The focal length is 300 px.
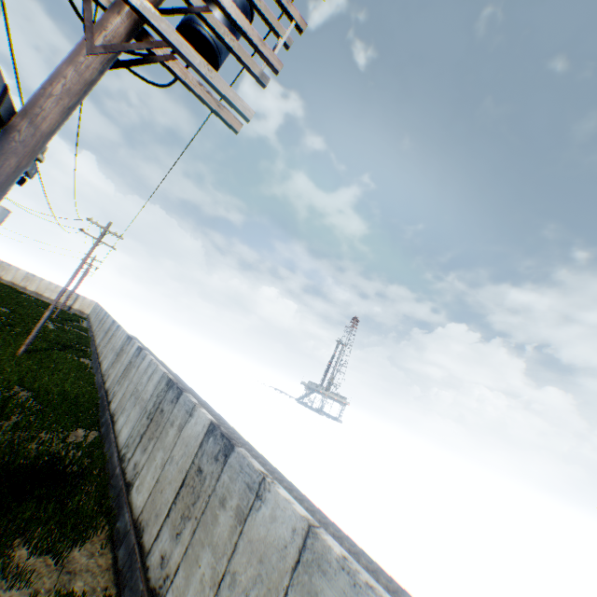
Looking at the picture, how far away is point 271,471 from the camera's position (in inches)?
727

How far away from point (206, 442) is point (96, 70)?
258 inches

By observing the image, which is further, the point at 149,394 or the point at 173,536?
the point at 149,394

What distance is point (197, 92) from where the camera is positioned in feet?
9.24

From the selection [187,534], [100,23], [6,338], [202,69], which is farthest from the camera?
[6,338]

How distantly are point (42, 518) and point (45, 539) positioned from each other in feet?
2.22

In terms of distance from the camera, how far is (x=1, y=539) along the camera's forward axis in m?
6.05

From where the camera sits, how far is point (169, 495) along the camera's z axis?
6613 millimetres

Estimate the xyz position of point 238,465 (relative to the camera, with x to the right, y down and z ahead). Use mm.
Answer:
(-1100, 3044, 5457)

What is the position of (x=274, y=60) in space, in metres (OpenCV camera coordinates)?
(-0.24, -2.39, 2.99)

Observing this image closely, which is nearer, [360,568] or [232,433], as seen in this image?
[360,568]

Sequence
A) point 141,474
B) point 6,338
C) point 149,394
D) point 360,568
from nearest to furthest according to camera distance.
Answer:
point 360,568 < point 141,474 < point 149,394 < point 6,338

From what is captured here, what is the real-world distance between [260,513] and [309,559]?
113cm

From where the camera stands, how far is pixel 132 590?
19.2ft

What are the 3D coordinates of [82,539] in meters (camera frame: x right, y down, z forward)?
(-5.06, 5.65, 7.00)

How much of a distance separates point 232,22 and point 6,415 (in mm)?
13786

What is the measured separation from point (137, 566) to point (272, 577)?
4125mm

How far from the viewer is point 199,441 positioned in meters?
6.82

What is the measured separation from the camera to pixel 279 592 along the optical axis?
3732 mm

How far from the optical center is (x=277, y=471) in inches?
747

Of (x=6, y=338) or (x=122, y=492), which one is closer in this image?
(x=122, y=492)

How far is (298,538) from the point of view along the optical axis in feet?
12.8

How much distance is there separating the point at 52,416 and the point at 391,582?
14994 millimetres
